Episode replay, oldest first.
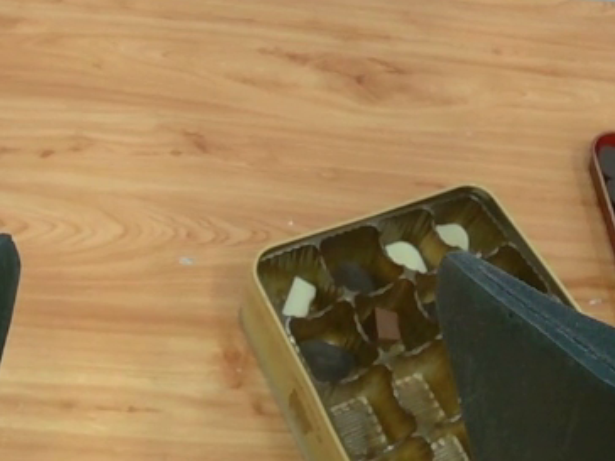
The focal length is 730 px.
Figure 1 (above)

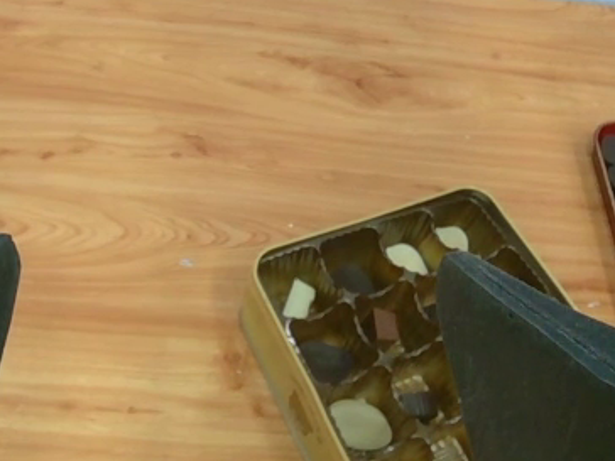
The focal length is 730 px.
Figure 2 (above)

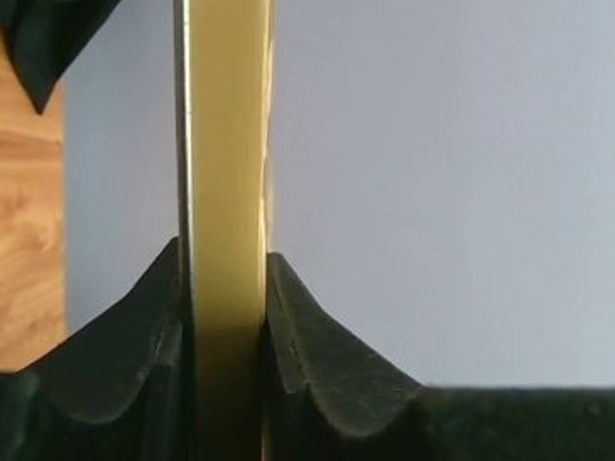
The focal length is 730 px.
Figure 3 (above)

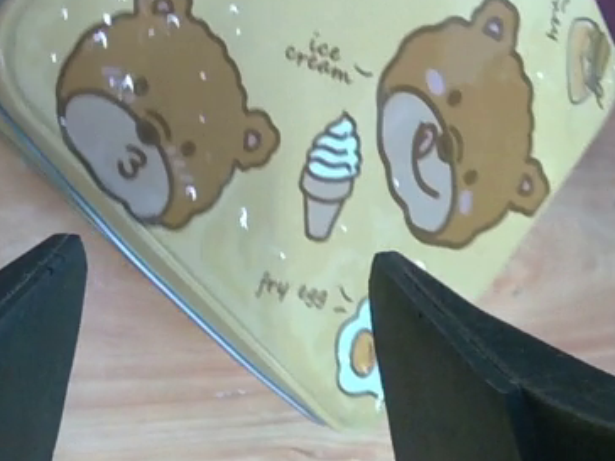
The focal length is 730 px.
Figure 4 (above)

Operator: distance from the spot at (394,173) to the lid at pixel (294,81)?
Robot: About 5 cm
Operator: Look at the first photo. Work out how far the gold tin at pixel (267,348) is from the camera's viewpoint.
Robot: About 45 cm
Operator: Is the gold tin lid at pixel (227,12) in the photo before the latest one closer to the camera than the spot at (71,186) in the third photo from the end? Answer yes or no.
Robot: Yes
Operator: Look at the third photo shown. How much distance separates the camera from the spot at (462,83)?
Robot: About 79 cm
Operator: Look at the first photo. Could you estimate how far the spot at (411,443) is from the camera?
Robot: About 44 cm
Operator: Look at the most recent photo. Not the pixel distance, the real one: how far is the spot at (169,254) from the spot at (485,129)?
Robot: About 12 cm
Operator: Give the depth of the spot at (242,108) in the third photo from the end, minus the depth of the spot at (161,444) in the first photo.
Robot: 16 cm
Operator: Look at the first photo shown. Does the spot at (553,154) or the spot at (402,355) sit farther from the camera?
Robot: The spot at (553,154)
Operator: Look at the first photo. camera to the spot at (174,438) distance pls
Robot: About 43 cm
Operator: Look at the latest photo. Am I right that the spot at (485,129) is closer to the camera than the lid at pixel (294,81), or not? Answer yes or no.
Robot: No
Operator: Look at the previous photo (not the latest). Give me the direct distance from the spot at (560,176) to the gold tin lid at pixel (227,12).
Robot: About 76 cm
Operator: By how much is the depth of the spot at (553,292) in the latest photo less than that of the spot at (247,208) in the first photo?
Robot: 13 cm
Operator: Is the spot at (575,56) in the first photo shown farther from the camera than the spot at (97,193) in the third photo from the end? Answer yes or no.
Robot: Yes
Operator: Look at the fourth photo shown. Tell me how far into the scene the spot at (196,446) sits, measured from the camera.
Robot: About 29 cm
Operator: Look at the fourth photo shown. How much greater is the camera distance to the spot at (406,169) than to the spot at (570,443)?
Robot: About 17 cm
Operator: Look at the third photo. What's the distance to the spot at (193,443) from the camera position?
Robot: About 11 cm
